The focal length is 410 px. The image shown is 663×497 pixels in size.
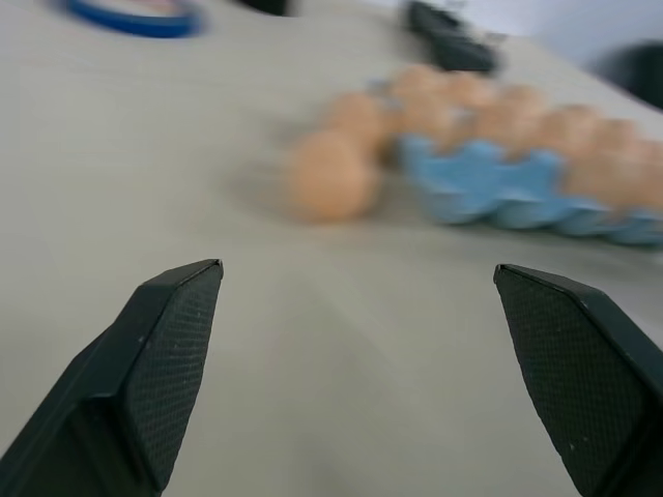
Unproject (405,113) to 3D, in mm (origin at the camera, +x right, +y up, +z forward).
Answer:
(44, 79, 237)

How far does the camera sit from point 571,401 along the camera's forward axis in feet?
0.23

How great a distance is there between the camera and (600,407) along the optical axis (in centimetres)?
6.5

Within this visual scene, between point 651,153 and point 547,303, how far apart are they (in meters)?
0.30

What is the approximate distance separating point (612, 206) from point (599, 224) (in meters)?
0.01

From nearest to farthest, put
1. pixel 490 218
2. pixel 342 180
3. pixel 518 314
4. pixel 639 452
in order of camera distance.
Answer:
pixel 639 452, pixel 518 314, pixel 342 180, pixel 490 218

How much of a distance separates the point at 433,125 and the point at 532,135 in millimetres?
77

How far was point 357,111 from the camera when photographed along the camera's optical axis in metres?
0.23

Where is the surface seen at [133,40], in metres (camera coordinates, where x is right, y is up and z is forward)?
(-0.153, 0.163, 0.315)

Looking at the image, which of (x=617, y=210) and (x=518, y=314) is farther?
(x=617, y=210)

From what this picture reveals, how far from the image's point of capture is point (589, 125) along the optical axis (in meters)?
0.31

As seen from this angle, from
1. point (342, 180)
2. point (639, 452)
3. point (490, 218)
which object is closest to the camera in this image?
point (639, 452)

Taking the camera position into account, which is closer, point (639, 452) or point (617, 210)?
point (639, 452)

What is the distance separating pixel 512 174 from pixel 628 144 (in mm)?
108

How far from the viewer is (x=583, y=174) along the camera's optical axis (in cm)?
23.6

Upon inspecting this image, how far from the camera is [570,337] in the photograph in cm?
7.2

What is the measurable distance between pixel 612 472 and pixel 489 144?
0.21 m

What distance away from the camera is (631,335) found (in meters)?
0.06

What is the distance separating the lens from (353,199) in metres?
0.19

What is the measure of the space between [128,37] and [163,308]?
1.090ft

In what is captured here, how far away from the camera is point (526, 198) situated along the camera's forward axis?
0.695 ft

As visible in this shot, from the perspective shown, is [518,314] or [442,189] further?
[442,189]

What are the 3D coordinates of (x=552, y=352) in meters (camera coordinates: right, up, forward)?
(0.043, -0.020, 0.078)
